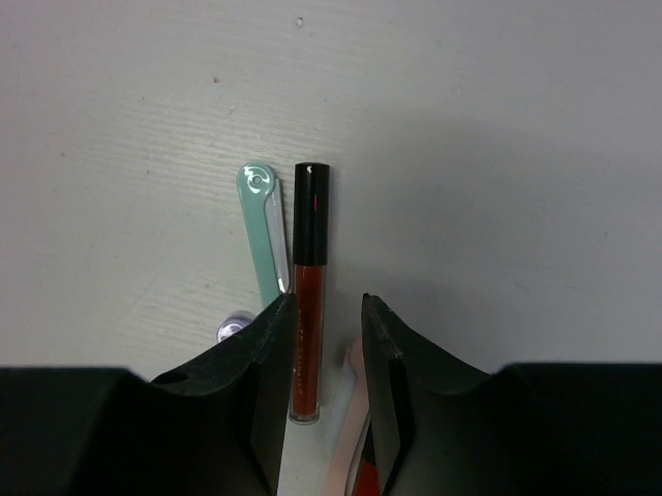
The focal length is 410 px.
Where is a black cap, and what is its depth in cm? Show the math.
Pixel: (311, 176)
Endpoints: (309, 265), (312, 164)
Size in the image = sqrt((312 - 309)**2 + (265 - 164)**2) = 101 px
Real size ~ 3.7 cm
Depth = focal length * real size / size in the image = 410 * 3.7 / 101 = 15.0 cm
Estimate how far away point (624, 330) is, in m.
0.160
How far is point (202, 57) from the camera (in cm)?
15.5
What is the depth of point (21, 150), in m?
0.162
